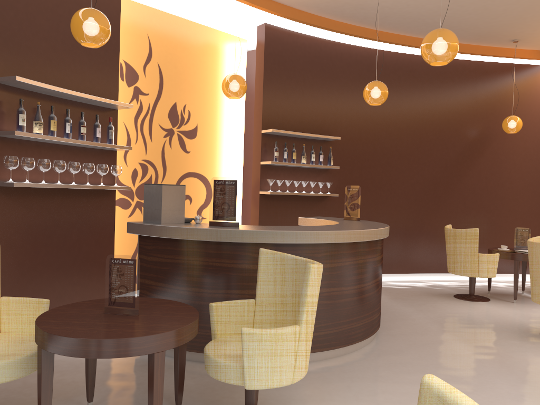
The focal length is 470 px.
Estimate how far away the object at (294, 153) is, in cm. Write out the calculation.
Opposite edges: (294, 143), (293, 163)
Real size ≈ 29.2 cm
Size in the image = √((294 − 293)² + (163 − 143)²) = 20 px
Distance = focal length × real size ÷ size in the image = 470 × 29.2 ÷ 20 = 686.2 cm
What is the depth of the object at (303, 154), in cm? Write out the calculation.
Opposite edges: (304, 144), (303, 164)
Real size ≈ 29.7 cm
Size in the image = √((304 − 303)² + (164 − 144)²) = 20 px
Distance = focal length × real size ÷ size in the image = 470 × 29.7 ÷ 20 = 698.0 cm
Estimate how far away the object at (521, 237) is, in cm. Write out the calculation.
Opposite edges: (522, 227), (522, 250)
Real size ≈ 32.9 cm
Size in the image = 250 − 227 = 23 px
Distance = focal length × real size ÷ size in the image = 470 × 32.9 ÷ 23 = 672.3 cm
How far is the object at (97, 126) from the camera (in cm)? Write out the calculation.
Opposite edges: (97, 114), (96, 142)
Real size ≈ 28.3 cm
Size in the image = √((97 − 96)² + (142 − 114)²) = 28 px
Distance = focal length × real size ÷ size in the image = 470 × 28.3 ÷ 28 = 475.0 cm
